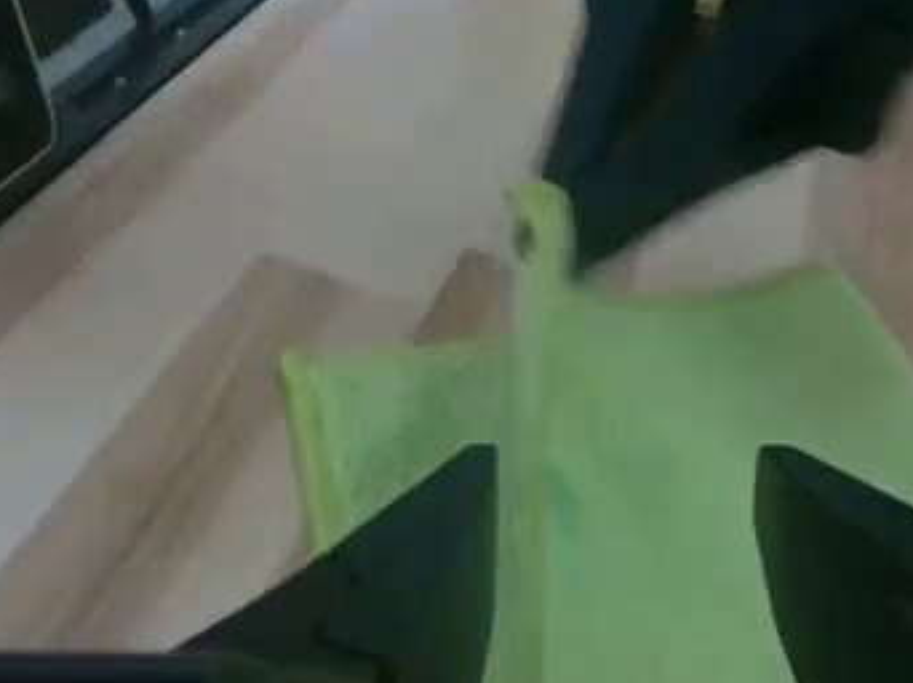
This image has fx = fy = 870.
What forward advance puts the fingertips level with the lime green towel at (x=628, y=401) in millimetres? about 88 millimetres
